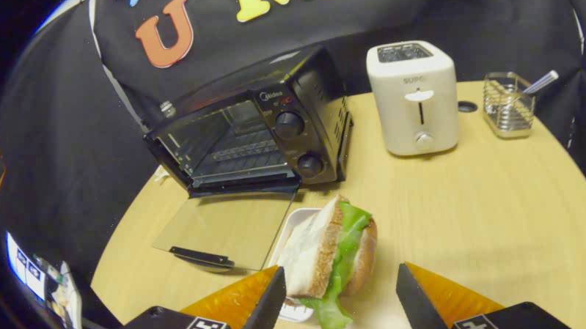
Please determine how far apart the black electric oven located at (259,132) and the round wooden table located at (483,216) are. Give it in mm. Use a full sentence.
Measured point to point, the black electric oven located at (259,132) and the round wooden table located at (483,216) are 428 mm apart.
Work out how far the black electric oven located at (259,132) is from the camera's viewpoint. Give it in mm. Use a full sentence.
From the viewpoint of this photo, the black electric oven located at (259,132) is 485 mm away.
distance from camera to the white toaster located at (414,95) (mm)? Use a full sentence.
The camera is separated from the white toaster located at (414,95) by 249 mm.
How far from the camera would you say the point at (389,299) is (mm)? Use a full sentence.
The distance from the camera to the point at (389,299) is 185 mm.
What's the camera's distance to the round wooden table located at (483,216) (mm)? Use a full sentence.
The picture puts the round wooden table located at (483,216) at a depth of 200 mm.
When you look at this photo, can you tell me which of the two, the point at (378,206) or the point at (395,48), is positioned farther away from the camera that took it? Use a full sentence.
Comparing the point at (378,206) with the point at (395,48), the object at greater depth is the point at (395,48).
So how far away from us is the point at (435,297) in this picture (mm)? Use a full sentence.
The camera is separated from the point at (435,297) by 81 mm.
